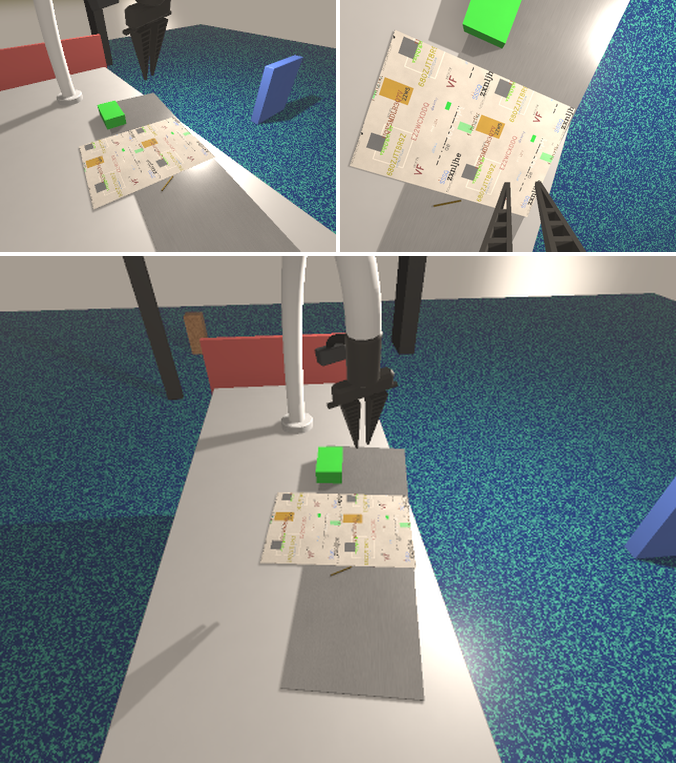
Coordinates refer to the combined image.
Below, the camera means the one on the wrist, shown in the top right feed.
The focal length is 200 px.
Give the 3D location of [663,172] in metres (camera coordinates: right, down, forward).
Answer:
(0.985, 0.292, 1.263)

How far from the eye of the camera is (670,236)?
1.36m

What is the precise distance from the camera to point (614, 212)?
1.26m

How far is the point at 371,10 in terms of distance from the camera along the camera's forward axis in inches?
10.73

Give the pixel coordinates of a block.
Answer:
(491,20)

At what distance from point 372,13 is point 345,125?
163mm

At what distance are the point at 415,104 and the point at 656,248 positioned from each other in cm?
178.6

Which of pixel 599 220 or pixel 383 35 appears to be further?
pixel 599 220

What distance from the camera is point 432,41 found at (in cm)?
29.1

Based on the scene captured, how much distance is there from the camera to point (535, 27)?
0.31 metres

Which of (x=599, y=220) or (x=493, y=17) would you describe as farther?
(x=599, y=220)

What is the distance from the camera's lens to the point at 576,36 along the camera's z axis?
0.32 meters

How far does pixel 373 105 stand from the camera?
290mm

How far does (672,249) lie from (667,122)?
3.002ft

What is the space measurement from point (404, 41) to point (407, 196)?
23.5cm

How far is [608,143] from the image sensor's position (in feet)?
3.83

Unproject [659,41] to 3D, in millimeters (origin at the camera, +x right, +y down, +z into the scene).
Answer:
(838, -471, 1108)

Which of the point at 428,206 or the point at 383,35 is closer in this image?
the point at 383,35
